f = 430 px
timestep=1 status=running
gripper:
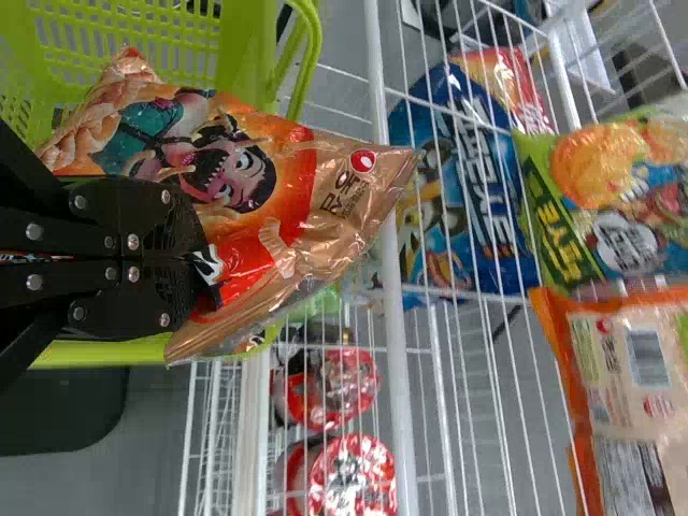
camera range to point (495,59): 45.1 cm
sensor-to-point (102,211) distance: 12.0 cm
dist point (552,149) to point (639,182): 6.9 cm
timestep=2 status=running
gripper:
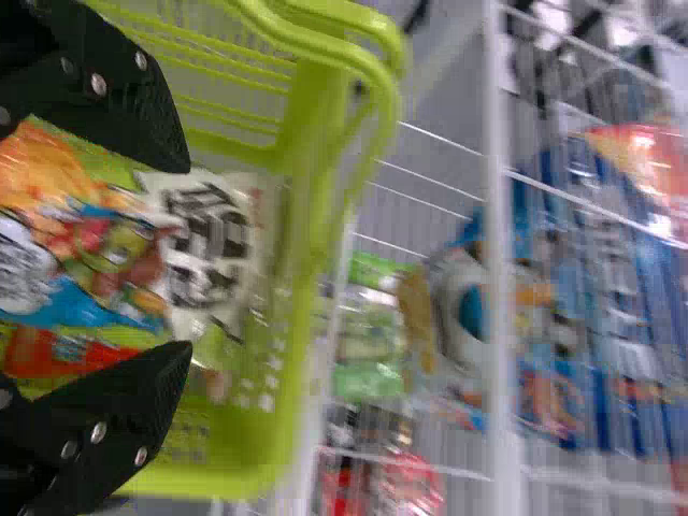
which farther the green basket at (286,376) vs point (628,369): point (628,369)
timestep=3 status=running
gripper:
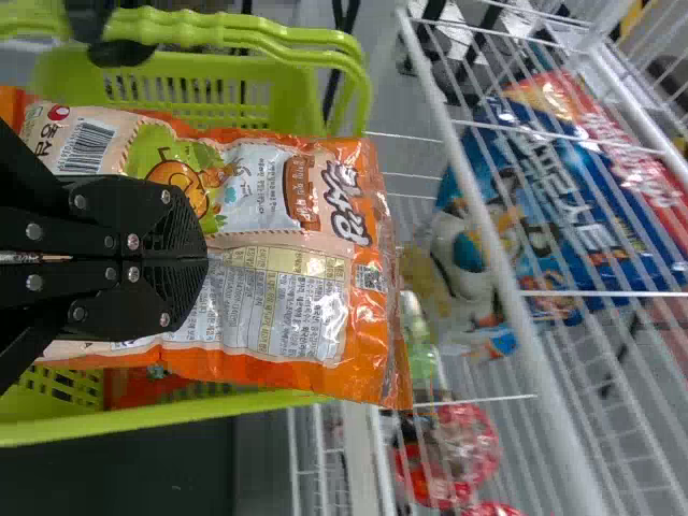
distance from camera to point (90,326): 11.6 cm
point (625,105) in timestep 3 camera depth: 45.5 cm
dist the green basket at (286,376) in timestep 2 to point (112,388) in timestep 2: 11.1 cm
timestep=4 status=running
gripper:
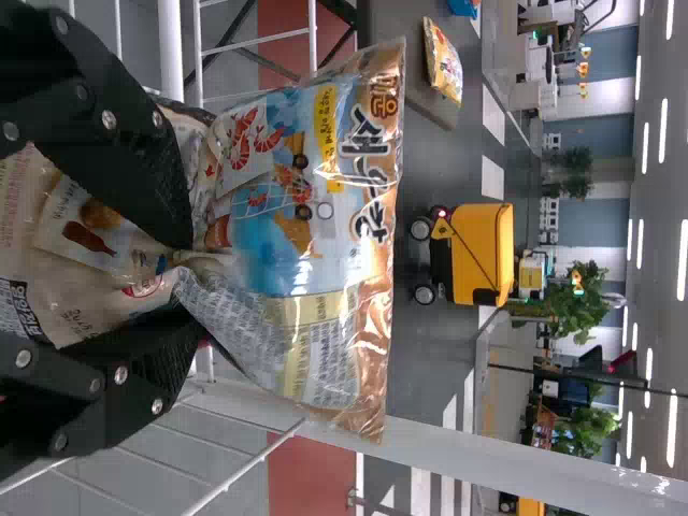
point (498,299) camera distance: 303.2 cm
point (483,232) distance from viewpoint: 298.2 cm
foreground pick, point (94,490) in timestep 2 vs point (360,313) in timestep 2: point (94,490) in timestep 2
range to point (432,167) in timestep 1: 46.1 cm
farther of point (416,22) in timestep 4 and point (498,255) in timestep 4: point (498,255) in timestep 4
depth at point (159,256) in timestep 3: 14.7 cm
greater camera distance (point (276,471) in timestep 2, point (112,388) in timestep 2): point (276,471) in timestep 2
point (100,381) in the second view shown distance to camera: 13.2 cm
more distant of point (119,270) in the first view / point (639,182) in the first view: point (639,182) in the first view
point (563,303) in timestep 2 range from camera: 34.2 cm
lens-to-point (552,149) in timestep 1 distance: 34.7 cm
